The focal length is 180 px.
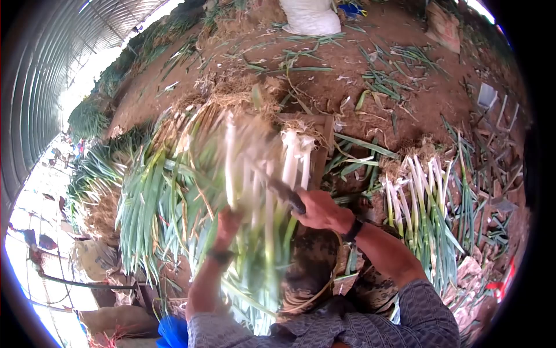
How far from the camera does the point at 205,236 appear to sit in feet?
2.044

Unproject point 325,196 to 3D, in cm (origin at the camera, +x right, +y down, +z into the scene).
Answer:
(14.4, 6.9, 40.8)

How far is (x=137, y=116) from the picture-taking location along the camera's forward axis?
1.911 meters

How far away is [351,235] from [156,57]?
4195 millimetres

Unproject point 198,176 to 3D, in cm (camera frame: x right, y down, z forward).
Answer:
(-26.2, 3.7, 64.7)

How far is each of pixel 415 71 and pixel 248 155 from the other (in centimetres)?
152.2

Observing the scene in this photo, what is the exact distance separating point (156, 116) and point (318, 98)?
173.2 cm

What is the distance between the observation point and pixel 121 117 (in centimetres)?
216.6

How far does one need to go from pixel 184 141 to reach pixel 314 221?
1.879 feet

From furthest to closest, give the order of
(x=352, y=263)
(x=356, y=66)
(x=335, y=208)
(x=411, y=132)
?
(x=356, y=66) → (x=411, y=132) → (x=352, y=263) → (x=335, y=208)

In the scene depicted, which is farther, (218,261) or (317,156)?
(317,156)

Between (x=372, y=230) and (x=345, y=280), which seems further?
(x=345, y=280)

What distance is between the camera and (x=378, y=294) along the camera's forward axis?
0.302 m

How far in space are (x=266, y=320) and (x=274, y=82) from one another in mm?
1024

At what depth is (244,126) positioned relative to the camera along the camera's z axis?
0.731 m

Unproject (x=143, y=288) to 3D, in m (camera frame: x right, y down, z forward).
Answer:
(-0.964, 0.957, 0.896)

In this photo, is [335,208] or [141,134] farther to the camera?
[141,134]

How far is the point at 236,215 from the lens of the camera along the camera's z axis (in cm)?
47.8

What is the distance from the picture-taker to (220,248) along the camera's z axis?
1.346 feet

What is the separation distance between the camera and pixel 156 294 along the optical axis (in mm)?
894

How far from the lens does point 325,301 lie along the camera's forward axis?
39.7 cm

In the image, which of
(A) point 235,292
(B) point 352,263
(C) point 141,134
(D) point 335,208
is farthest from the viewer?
(C) point 141,134

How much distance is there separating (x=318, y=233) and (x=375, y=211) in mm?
510
